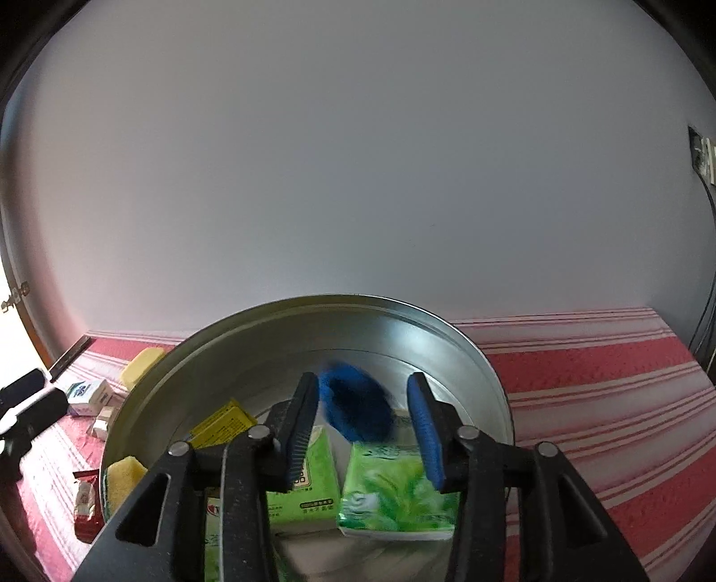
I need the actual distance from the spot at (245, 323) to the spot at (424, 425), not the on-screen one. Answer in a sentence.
It comes to 6.8 in.
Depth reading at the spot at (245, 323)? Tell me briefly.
8.4 in, roughly.
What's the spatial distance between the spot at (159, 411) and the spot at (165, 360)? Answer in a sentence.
My estimate is 1.8 in.
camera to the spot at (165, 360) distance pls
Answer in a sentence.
The camera is 7.4 in from the spot at (165, 360).
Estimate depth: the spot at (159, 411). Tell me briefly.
7.0 in, roughly.
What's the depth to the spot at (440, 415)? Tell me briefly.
About 3.4 in.
